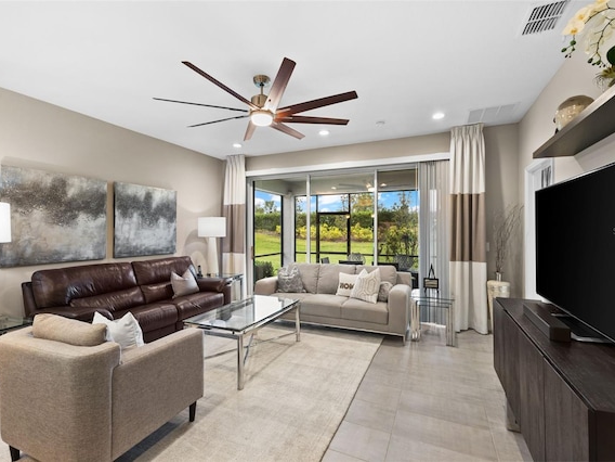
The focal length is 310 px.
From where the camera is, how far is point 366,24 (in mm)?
2190

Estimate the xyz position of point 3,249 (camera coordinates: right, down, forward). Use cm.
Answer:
(-304, 19, 304)

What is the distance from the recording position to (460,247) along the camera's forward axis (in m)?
4.37

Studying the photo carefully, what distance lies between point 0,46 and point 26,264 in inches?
81.7

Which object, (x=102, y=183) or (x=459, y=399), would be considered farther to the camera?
(x=102, y=183)

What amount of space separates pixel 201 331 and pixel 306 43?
7.71 ft

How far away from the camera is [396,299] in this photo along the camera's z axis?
3707 millimetres

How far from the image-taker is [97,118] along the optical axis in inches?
155

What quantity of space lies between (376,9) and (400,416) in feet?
9.43

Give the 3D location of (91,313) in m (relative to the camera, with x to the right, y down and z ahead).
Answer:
(-2.07, 0.79, 2.92)

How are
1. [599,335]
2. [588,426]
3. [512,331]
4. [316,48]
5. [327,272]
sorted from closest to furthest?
1. [588,426]
2. [599,335]
3. [512,331]
4. [316,48]
5. [327,272]

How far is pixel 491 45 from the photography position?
244cm

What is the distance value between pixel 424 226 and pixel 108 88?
173 inches

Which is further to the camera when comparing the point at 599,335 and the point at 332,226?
the point at 332,226

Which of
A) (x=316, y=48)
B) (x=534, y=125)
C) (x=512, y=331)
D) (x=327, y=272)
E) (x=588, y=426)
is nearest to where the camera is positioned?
(x=588, y=426)

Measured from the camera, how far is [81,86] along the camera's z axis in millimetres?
3066

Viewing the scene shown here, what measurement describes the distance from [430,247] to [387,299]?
1.22 metres

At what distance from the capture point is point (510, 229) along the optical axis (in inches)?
165

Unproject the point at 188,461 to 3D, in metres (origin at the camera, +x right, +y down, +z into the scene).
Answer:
(-0.71, 1.37, 1.82)

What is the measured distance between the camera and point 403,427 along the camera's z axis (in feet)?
7.07

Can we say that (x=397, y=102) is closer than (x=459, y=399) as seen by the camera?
No

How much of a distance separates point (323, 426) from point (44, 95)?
424 centimetres

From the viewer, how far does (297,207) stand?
19.2ft
